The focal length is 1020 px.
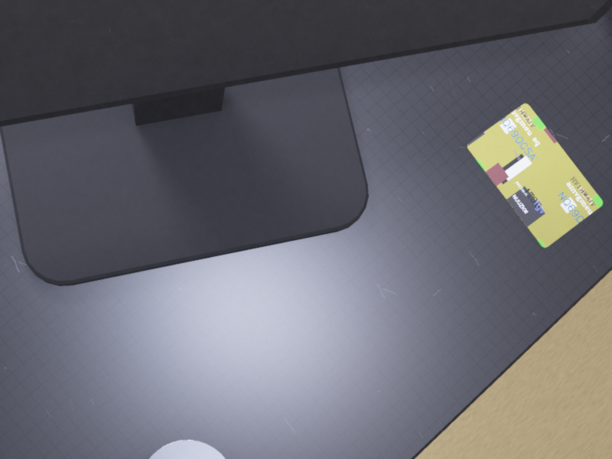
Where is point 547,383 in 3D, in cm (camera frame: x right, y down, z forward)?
(30.7, 19.6, 130.5)

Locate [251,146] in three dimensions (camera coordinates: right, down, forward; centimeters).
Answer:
(-3.5, -5.3, 65.3)

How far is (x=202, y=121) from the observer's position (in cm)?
65.2

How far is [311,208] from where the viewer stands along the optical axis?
65.0 centimetres

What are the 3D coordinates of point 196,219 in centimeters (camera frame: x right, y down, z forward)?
(-6.8, -0.6, 63.9)

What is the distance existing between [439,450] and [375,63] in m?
0.710

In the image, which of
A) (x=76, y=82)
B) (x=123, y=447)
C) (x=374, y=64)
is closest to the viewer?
(x=76, y=82)

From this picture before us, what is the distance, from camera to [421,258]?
26.12 inches

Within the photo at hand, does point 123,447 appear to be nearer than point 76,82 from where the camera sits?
No

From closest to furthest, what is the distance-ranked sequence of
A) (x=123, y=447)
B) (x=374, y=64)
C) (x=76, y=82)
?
(x=76, y=82) → (x=123, y=447) → (x=374, y=64)

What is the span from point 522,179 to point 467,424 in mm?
663

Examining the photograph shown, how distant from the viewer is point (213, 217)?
0.641m

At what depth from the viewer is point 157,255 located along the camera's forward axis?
2.073ft

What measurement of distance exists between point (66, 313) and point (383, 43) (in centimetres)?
25.2

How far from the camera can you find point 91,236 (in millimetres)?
629

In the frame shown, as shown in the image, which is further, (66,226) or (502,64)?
(502,64)

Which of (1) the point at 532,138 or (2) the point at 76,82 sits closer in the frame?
(2) the point at 76,82

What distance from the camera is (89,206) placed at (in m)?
0.632

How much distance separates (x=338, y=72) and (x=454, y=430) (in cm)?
72.1

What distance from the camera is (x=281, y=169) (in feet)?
2.142

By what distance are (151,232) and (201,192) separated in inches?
1.57

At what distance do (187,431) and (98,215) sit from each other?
14.3cm

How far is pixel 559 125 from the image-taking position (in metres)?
0.694
